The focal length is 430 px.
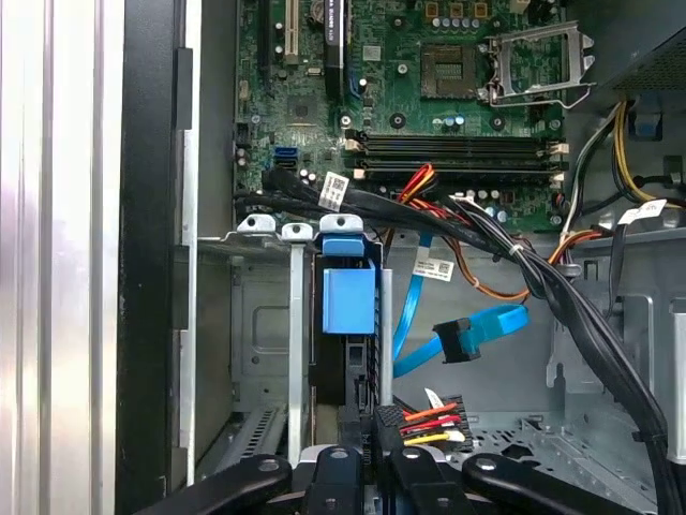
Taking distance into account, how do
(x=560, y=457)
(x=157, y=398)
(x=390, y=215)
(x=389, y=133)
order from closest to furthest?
(x=157, y=398) → (x=390, y=215) → (x=560, y=457) → (x=389, y=133)

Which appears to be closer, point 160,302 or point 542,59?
point 160,302

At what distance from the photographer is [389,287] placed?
18.4cm

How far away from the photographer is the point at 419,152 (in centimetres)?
30.5

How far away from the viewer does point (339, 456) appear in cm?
11.1

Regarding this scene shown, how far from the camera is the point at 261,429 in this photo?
271mm

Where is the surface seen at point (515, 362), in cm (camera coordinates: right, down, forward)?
(13.5, 7.7, 32.9)

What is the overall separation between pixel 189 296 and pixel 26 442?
0.278 meters

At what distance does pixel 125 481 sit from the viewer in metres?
0.152

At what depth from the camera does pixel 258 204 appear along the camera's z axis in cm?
26.8

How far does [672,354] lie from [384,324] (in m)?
0.118

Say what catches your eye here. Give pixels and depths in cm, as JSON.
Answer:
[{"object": "disk", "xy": [343, 370], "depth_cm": 17.6}, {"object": "glossy blue plastic carrier", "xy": [348, 300], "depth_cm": 17.2}]

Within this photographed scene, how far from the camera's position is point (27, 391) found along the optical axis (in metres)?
0.327

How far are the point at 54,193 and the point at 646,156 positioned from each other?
0.464 metres

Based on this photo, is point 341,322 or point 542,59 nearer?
point 341,322

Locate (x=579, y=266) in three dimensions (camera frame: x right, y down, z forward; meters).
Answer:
(0.159, 0.003, 0.282)

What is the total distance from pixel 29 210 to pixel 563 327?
1.309 feet

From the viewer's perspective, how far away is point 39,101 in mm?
330
